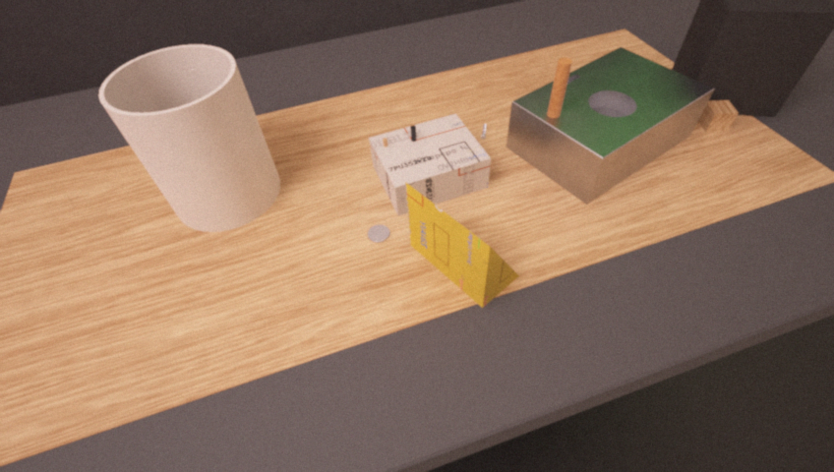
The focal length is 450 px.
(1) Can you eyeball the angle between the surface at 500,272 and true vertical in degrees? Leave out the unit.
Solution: 0
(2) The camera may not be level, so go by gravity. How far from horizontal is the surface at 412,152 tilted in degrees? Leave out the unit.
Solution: 0
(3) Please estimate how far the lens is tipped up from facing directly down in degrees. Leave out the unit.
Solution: 40
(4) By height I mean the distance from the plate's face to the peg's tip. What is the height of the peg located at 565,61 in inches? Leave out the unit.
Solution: 2
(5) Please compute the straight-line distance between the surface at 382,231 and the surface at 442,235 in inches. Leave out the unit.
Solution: 3
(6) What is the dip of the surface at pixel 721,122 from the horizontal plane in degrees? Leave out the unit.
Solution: 90
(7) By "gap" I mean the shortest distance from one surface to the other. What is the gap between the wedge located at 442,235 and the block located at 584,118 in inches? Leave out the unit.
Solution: 4
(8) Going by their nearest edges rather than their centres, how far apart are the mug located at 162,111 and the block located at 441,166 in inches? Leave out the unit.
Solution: 3
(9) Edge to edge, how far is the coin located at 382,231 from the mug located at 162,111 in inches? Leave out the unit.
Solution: 4
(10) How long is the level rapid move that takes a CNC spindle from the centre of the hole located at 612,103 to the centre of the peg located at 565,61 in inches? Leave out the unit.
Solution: 2
